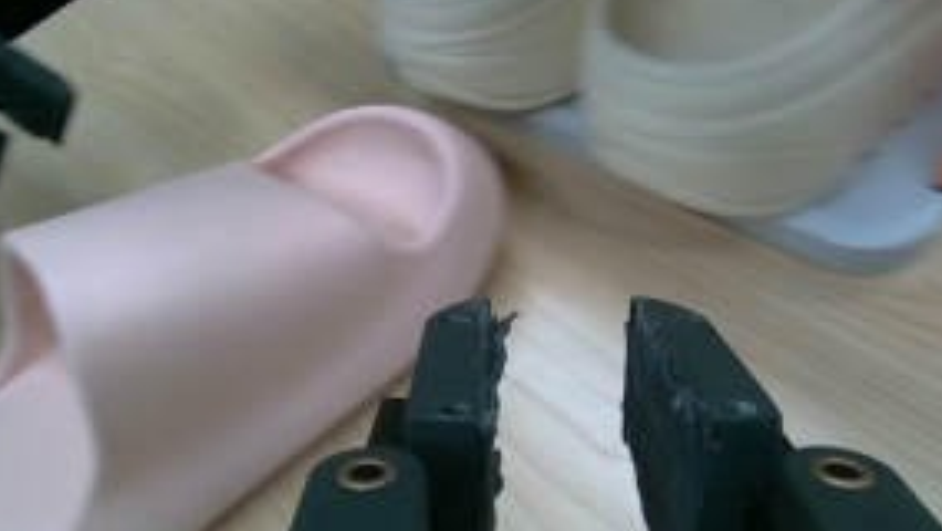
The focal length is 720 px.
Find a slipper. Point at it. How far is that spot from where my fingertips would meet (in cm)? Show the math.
Where the fingertips would meet: pixel (559, 363), depth ≈ 11.2 cm
Slipper: pixel (223, 300), depth ≈ 18.7 cm
Ahead = object depth − fingertip depth = 18.7 − 11.2 = 7.5 cm
Right of the fingertips ≈ -8.1 cm
Down from the fingertips ≈ -1.2 cm
Total distance = √(ahead² + right² + down²) = √(7.5² + (-8.1)² + (-1.2)²) = 11.1 cm
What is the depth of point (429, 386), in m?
0.083
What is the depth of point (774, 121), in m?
0.185
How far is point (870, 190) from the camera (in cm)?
21.0
